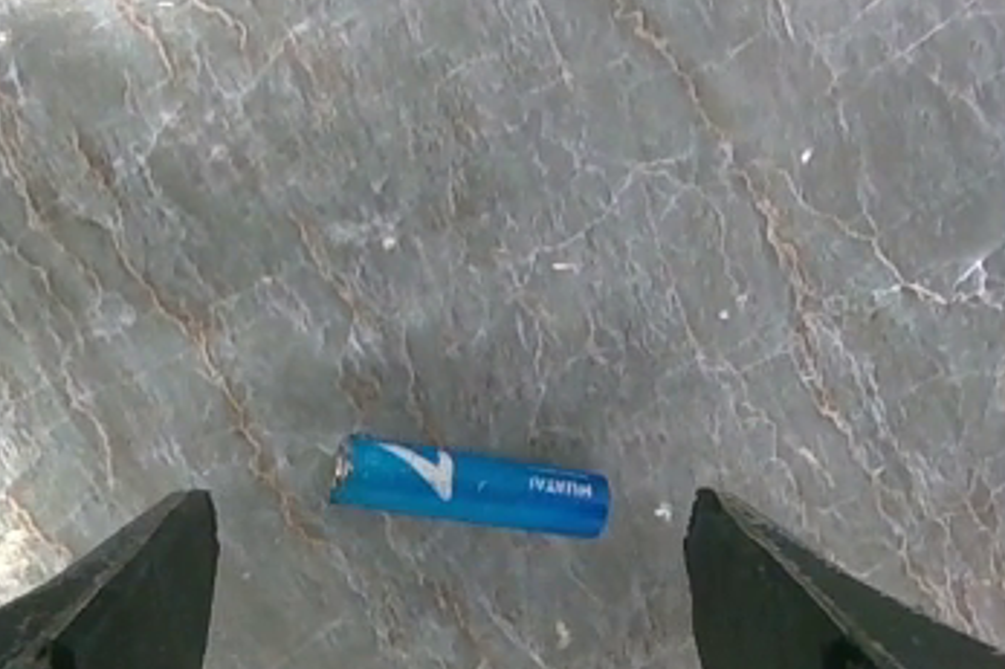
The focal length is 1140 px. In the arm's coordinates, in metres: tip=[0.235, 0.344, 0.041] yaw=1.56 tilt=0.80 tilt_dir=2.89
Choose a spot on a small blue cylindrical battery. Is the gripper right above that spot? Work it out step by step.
Small blue cylindrical battery: pixel (470, 490)
Going straight down, the gripper lands at: (418, 489)
Gap right in the image ≈ 0.008 m
Gap up in the image ≈ 0.000 m
Image right, in the arm's axes = (cos(yaw), sin(yaw)) = (cos(1.56), sin(1.56)) = (0.011, 1.000)
Image up, in the arm's axes = (-sin(yaw), cos(yaw)) = (-1.000, 0.011)
Move = gap right × image right + gap up × image up = 0.008 × (0.011, 1.000) + 0.000 × (-1.000, 0.011) = (0.000, 0.008) m
Goal = tip + move = (0.235, 0.344) + (0.000, 0.008) = (0.235, 0.352) m
Distance to move = √(0.000² + 0.008²) = 0.008 m
Lined up (within 0.02 m)? 0.008 < 0.02, so yes
